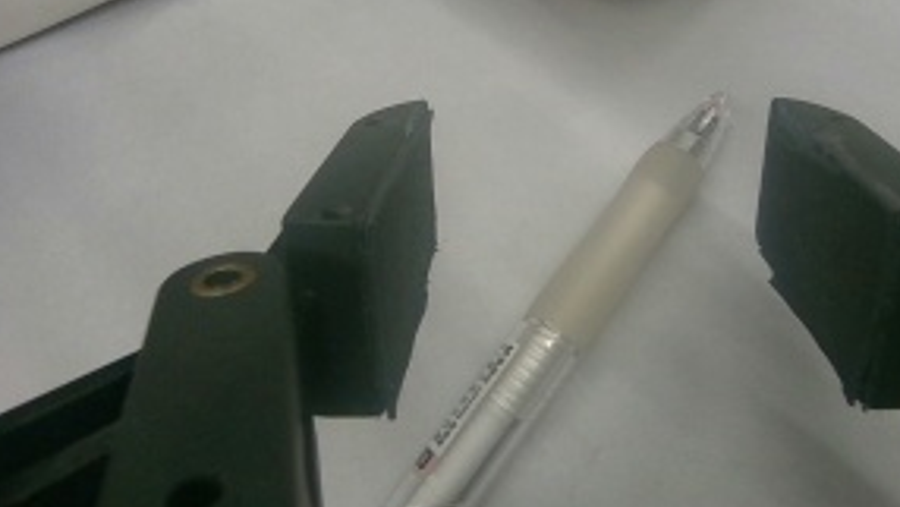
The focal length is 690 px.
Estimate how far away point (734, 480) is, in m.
0.102
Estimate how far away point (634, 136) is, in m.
0.135
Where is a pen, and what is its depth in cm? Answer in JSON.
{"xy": [577, 300], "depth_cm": 11.3}
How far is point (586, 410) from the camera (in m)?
0.111
